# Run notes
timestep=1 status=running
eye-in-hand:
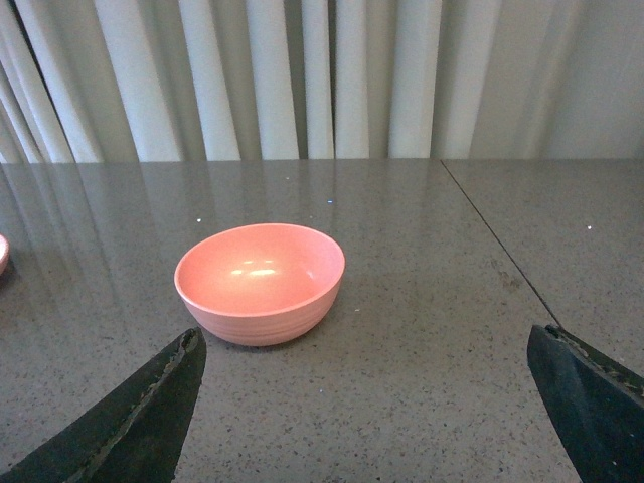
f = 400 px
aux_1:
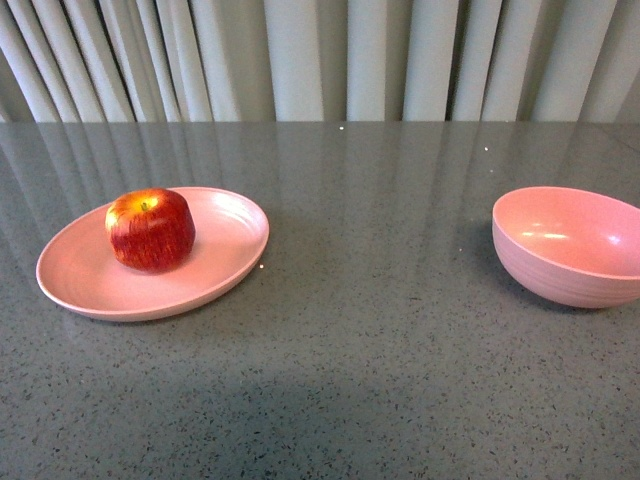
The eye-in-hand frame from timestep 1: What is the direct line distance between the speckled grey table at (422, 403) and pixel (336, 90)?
approx 53.8 cm
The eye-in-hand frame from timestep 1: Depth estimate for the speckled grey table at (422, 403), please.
Roughly 27.1 cm.
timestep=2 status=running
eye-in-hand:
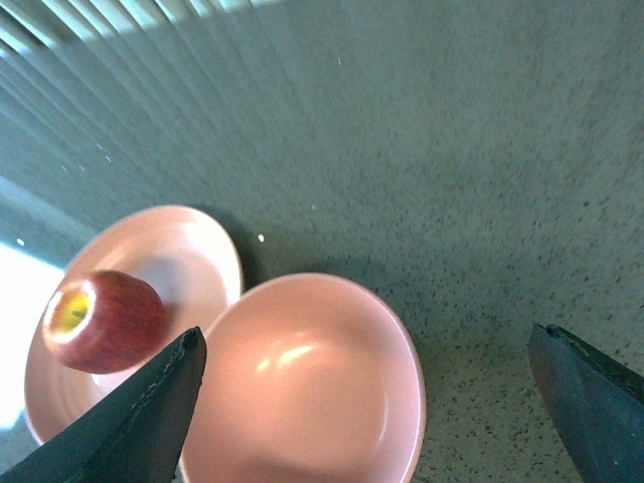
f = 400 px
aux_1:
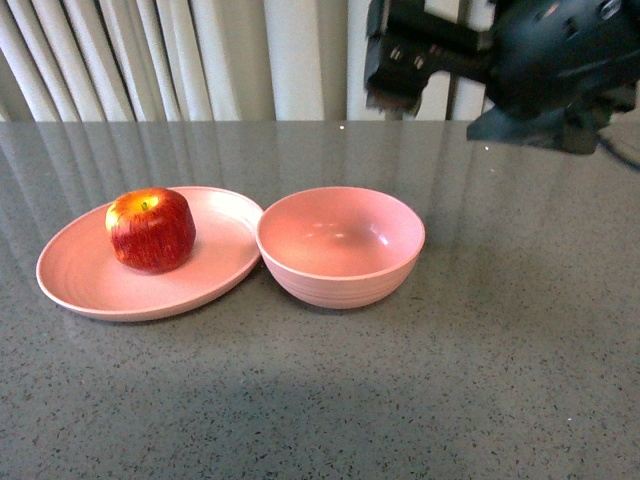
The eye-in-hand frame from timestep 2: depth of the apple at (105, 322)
26.5 cm.
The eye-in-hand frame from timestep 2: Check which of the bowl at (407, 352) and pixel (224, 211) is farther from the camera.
Looks like pixel (224, 211).
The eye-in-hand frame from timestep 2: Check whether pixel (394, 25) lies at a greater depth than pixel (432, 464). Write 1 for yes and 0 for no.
1
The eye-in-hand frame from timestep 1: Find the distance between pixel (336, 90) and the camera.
Around 66.3 cm.
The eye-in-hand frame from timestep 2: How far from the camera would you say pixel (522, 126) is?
I'd estimate 29.0 cm.
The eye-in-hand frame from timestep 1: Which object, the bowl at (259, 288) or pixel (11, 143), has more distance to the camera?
The farther one is pixel (11, 143).
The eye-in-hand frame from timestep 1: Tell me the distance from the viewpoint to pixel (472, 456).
Pixel (472, 456) sits about 23.7 cm away.
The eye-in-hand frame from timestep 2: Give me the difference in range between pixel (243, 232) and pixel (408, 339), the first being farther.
The gap is 14.9 cm.
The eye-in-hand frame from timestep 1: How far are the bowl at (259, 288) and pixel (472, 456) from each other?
Roughly 22.2 cm.
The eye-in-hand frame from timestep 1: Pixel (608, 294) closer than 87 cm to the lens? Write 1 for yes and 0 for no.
1
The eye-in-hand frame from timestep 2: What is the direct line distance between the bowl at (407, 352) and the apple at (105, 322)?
Straight line: 19.9 cm.
